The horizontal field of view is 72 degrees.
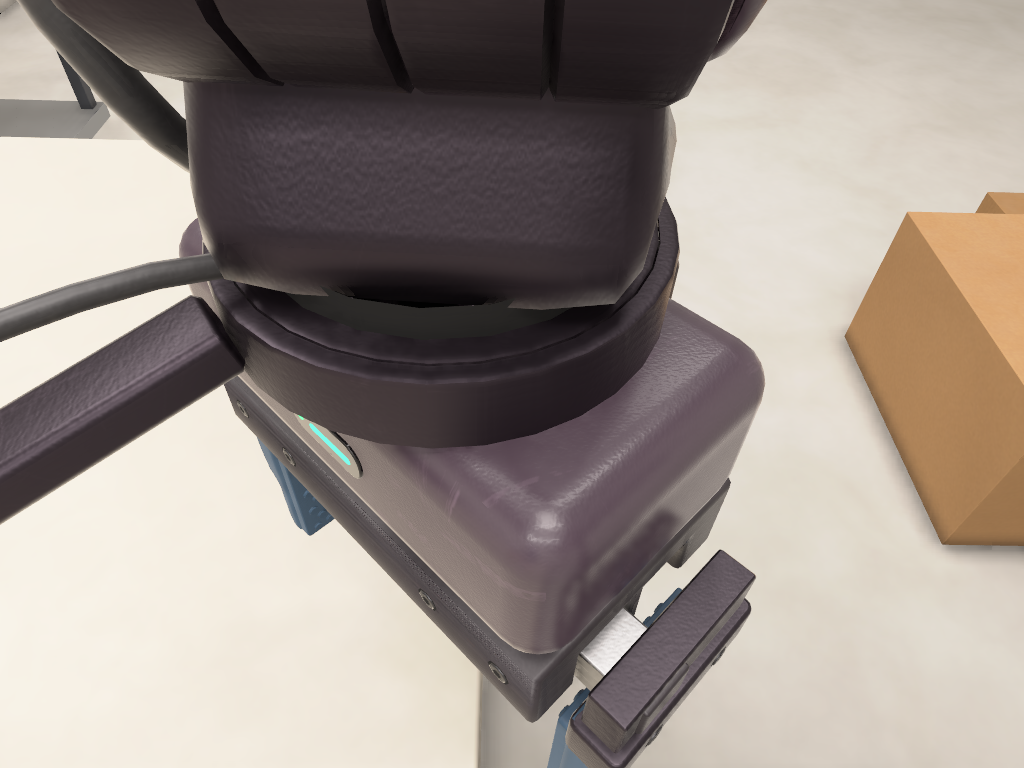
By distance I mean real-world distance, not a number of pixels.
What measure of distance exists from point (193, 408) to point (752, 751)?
0.94 m

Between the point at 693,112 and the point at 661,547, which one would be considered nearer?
the point at 661,547

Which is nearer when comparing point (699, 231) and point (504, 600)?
point (504, 600)

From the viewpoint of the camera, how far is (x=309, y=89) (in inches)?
3.05

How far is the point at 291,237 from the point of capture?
0.08 m

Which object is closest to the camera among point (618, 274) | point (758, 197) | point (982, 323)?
point (618, 274)

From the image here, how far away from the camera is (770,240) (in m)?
1.80

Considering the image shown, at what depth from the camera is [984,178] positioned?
2.04 metres

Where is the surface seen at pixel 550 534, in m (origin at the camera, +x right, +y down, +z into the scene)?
(0.005, 0.018, 0.084)

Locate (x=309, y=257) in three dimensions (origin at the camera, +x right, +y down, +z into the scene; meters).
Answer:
(-0.024, -0.015, 0.084)

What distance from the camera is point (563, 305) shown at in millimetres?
85

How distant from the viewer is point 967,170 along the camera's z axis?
207.0 cm

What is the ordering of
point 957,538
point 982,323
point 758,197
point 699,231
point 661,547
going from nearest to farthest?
point 661,547, point 982,323, point 957,538, point 699,231, point 758,197

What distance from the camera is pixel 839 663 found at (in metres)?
1.06

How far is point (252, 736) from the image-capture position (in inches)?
9.41

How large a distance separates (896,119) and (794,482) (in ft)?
5.25

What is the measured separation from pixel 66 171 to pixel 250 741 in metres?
0.41

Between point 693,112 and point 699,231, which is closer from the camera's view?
point 699,231

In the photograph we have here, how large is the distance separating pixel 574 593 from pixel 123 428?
6.1cm

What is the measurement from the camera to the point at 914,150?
2.14 metres

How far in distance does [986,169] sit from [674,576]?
1733mm

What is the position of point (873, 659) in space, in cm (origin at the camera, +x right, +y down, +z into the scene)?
(54.5, 41.5, 106.8)

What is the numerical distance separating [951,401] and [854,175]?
1.08 metres
